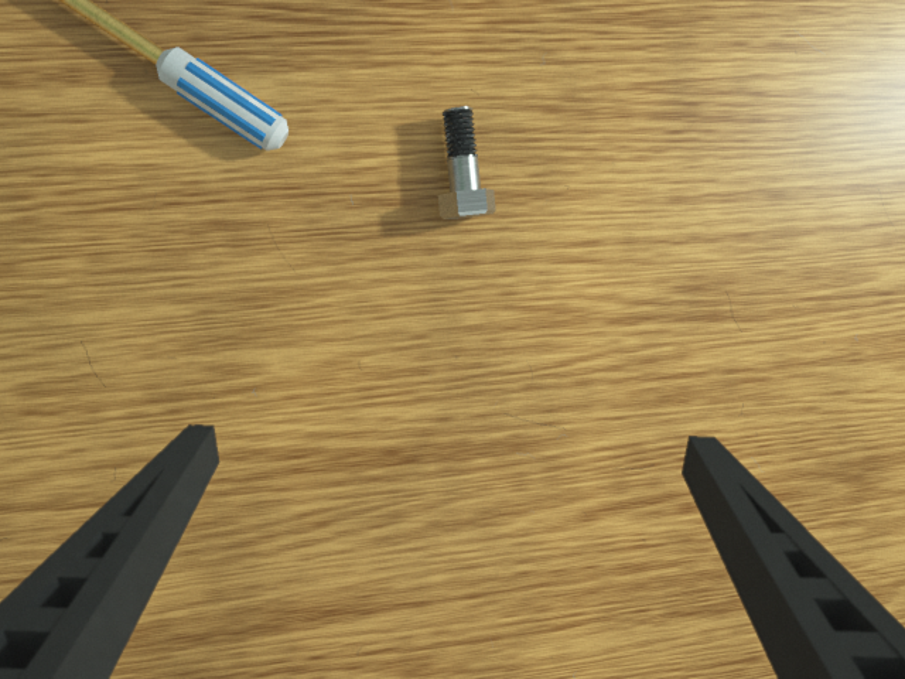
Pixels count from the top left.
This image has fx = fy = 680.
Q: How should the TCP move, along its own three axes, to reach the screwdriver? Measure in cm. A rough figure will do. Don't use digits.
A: nine centimetres to the left, four centimetres up and fifteen centimetres forward
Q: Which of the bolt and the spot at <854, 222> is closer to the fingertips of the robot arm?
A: the bolt
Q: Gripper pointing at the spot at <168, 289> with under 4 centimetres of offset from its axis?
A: no
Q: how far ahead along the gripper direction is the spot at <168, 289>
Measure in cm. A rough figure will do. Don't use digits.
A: fourteen centimetres
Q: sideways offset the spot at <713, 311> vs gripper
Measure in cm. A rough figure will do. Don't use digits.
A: eleven centimetres to the right
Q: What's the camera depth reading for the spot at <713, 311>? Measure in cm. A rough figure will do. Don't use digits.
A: twenty-nine centimetres
